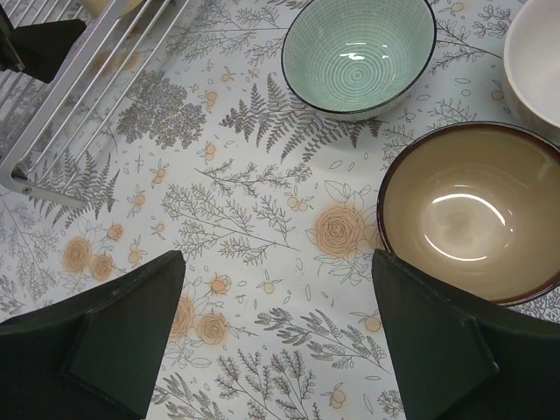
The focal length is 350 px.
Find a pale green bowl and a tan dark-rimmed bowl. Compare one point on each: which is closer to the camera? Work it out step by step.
Pale green bowl: at (354, 54), depth ≈ 29.3 cm
Tan dark-rimmed bowl: at (469, 199), depth ≈ 24.4 cm
Compare the depths: 24.4 < 29.3
Answer: tan dark-rimmed bowl
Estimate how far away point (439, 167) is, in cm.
23.4
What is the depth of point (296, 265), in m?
0.290
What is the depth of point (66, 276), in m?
0.374
